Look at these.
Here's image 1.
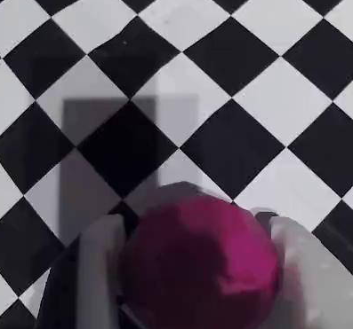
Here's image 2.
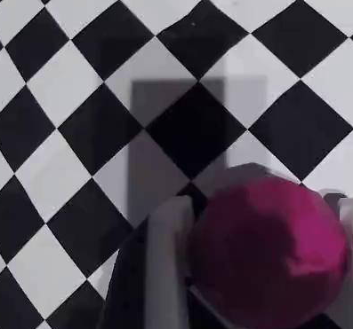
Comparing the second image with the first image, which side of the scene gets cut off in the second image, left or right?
right
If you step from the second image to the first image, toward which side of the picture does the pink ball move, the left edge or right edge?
left edge
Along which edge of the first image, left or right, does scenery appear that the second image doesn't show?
right
